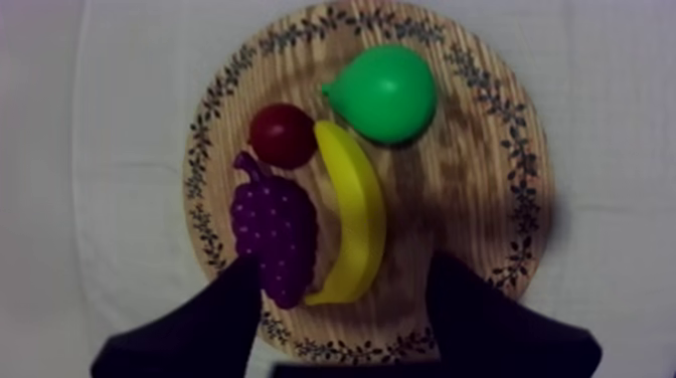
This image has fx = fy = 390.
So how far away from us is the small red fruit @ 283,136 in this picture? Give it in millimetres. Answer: ~292 mm
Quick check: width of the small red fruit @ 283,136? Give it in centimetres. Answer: ~5.0 cm
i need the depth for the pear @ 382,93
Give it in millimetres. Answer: ~249 mm
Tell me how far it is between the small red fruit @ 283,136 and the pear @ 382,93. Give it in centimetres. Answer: ~8.6 cm
